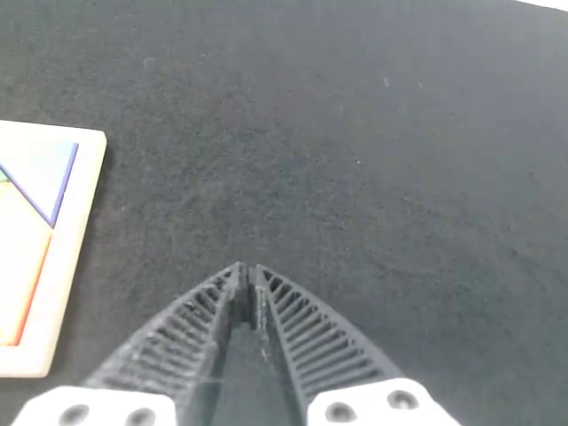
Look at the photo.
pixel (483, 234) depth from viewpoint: 8.7 in.
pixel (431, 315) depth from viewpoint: 7.6 in.
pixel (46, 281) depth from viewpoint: 6.6 in.
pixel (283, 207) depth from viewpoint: 8.3 in.
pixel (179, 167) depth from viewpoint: 8.4 in.
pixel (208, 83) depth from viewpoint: 9.9 in.
